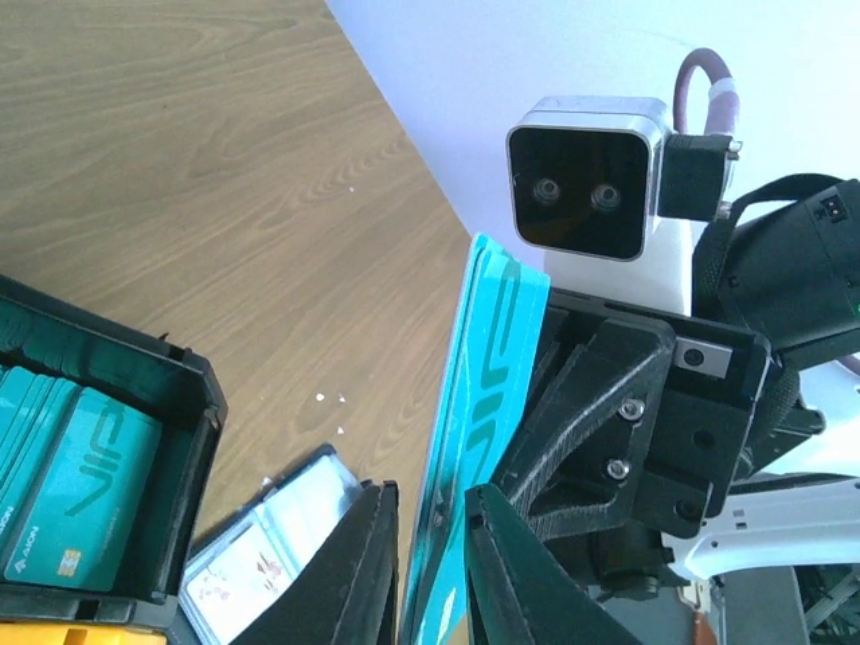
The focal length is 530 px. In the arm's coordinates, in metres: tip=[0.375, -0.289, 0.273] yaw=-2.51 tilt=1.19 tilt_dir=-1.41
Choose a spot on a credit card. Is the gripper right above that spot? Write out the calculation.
Credit card: pixel (73, 538)
Spot straight below the gripper: (432, 517)
Offset right in the picture ≈ 0.009 m (as if seen from straight overhead; perspective puts the point's pixel left of the landing spot)
Offset up in the picture ≈ 0.021 m (as if seen from straight overhead; perspective puts the point's pixel below the landing spot)
Picture right, in the arm's axes = (cos(yaw), sin(yaw)) = (cos(-2.51), sin(-2.51)) = (-0.807, -0.590)
Picture up, in the arm's axes = (-sin(yaw), cos(yaw)) = (0.590, -0.807)
Move = offset right × picture right + offset up × picture up = 0.009 × (-0.807, -0.590) + 0.021 × (0.590, -0.807) = (0.005, -0.022) m
Target = tip + move = (0.375, -0.289) + (0.005, -0.022) = (0.380, -0.311) m
Length of the move = √(0.005² + (-0.022)²) = 0.023 m
Lined up (within 0.02 m)? 0.023 ≥ 0.02, so no
